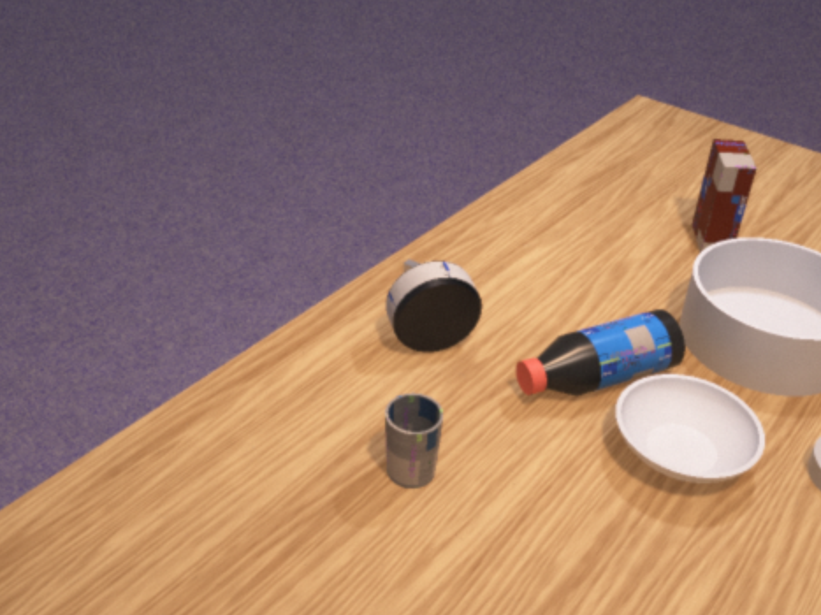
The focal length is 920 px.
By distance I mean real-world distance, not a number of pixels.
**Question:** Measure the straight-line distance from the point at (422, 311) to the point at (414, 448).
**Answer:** ~16.2 cm

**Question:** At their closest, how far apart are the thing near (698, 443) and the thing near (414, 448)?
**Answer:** ~14.6 cm

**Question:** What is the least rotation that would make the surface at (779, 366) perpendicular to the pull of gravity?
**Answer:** ~90°

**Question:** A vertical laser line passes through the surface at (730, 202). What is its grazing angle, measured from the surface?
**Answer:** ~0°

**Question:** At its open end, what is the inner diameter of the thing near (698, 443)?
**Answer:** ~10.9 cm

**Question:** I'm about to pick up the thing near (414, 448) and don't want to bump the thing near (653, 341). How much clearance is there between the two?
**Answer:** ~10.3 cm

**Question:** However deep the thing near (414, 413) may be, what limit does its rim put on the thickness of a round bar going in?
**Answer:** ~4.0 cm

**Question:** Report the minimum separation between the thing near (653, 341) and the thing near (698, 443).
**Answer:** ~1.7 cm

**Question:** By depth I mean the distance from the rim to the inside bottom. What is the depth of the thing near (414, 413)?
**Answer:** ~5.9 cm

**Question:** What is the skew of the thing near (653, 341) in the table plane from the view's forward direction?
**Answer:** ~64°

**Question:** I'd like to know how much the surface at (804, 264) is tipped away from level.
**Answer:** ~90°

